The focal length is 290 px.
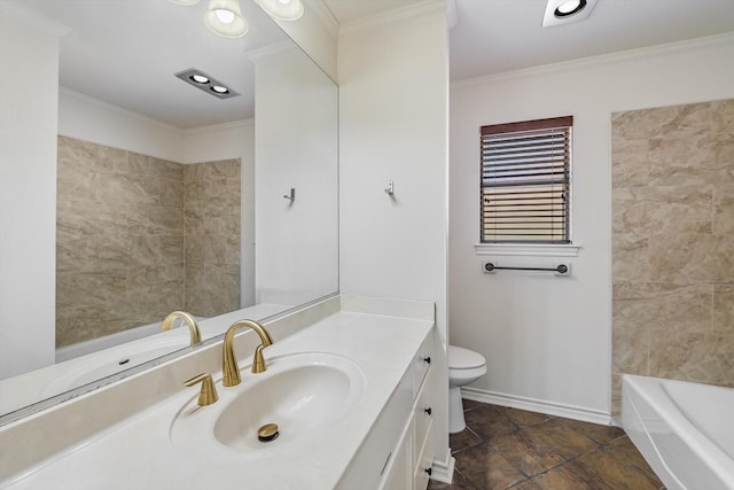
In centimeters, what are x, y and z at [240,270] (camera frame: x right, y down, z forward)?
(-47, 9, 110)

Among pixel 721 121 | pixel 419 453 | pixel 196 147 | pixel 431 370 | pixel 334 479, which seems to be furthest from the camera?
pixel 721 121

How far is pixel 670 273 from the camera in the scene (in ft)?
6.00

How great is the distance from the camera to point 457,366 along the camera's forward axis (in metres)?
1.77

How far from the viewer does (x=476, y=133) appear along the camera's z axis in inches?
87.5

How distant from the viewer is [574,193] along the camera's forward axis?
6.58ft

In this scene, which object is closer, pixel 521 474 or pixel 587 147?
pixel 521 474

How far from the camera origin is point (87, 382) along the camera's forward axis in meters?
0.66

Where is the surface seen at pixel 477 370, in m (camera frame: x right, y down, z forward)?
(0.67, 0.76, 1.79)

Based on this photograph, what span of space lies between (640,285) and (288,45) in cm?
246

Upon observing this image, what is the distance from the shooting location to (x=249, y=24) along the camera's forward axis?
3.64 feet

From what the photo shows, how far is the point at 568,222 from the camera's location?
2.04 m

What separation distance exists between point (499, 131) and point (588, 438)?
2.10 meters

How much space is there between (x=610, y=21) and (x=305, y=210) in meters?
1.98

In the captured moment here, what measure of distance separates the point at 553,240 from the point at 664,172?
2.37 ft

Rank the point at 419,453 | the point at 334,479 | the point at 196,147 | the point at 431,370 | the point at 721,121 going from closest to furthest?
the point at 334,479 → the point at 196,147 → the point at 419,453 → the point at 431,370 → the point at 721,121

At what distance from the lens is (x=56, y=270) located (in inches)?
25.2

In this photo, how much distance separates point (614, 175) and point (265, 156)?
215cm

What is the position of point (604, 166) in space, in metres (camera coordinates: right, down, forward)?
(1.57, -0.51, 1.94)

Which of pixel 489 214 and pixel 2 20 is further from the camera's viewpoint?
pixel 489 214

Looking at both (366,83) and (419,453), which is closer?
(419,453)

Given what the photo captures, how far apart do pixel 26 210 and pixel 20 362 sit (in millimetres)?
303

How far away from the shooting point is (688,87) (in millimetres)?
1798
